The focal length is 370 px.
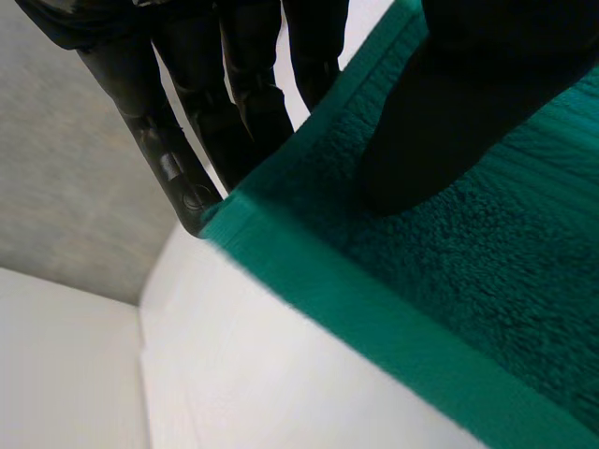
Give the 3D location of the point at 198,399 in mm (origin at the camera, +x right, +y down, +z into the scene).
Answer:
(-105, 179, 380)

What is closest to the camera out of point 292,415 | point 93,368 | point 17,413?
point 292,415

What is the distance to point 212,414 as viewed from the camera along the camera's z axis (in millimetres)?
352

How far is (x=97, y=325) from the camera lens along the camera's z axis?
1.837ft

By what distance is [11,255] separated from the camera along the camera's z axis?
0.571 m

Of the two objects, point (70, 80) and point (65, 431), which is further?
point (70, 80)

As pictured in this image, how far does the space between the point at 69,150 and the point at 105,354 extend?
315 mm

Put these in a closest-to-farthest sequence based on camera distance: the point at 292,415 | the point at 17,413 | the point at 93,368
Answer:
the point at 292,415 < the point at 17,413 < the point at 93,368

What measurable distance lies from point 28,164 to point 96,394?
13.90 inches

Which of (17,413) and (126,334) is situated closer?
(17,413)

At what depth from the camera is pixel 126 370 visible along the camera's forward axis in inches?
19.86

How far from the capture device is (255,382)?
12.64 inches

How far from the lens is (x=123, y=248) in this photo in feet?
2.108

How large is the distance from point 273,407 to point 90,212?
480 millimetres

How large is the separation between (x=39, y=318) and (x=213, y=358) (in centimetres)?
30.0

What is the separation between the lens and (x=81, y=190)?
588 mm

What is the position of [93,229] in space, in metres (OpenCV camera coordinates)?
(-0.347, 0.003, 0.612)

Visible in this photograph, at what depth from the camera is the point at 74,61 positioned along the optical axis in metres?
0.534

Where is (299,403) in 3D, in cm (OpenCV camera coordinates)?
(0.0, 13.2, 27.5)

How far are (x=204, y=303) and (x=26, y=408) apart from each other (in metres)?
0.211

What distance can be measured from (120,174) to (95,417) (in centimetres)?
36.5

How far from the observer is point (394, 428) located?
21.2 cm
